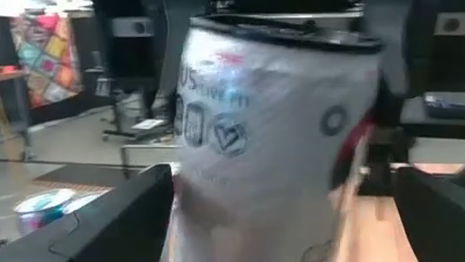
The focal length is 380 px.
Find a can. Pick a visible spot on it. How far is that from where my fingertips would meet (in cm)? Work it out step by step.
Where the fingertips would meet: at (285, 181), depth ≈ 11.0 cm
Can: at (279, 81), depth ≈ 8.3 cm
Forward = object depth - fingertip depth = 8.3 - 11.0 = -2.7 cm
Right of the fingertips ≈ -0.4 cm
Down from the fingertips ≈ -2.7 cm
Straight-line distance = √(forward² + right² + down²) = √((-2.7)² + (-0.4)² + (-2.7)²) = 3.8 cm
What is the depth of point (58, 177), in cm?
341.4
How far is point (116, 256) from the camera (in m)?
0.071
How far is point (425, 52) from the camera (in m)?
0.144
